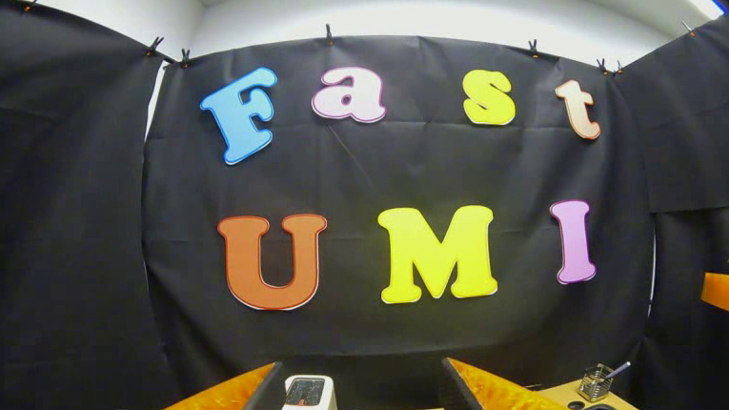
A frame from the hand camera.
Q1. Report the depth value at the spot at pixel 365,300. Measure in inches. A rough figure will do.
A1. 30 inches.

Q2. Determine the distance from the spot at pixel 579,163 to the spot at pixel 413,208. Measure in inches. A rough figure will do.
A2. 25 inches.

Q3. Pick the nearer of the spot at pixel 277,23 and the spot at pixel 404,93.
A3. The spot at pixel 404,93.

